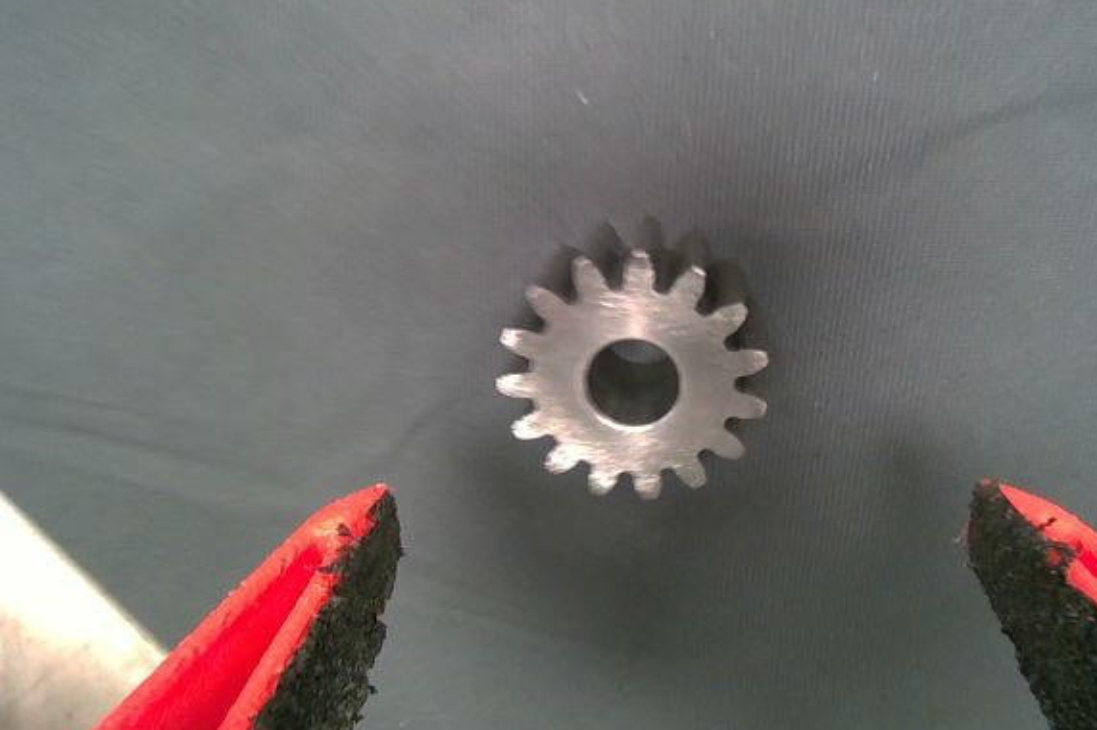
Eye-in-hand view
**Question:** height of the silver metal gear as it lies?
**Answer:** about 25 millimeters

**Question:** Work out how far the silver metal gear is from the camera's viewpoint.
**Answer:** about 124 millimeters

